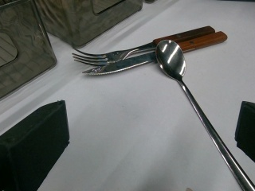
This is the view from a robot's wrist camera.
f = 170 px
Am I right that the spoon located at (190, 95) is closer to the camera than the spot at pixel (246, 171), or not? no
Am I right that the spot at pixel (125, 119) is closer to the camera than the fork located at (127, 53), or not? yes
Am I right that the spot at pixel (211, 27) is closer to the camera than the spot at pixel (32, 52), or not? no
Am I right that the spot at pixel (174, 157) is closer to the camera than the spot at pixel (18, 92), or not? yes
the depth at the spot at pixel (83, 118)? approx. 16.5 cm
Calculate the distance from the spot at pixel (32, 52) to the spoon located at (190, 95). approx. 16.7 cm
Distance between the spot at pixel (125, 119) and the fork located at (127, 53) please approx. 9.1 cm
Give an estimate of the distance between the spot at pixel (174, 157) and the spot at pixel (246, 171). approx. 6.0 cm
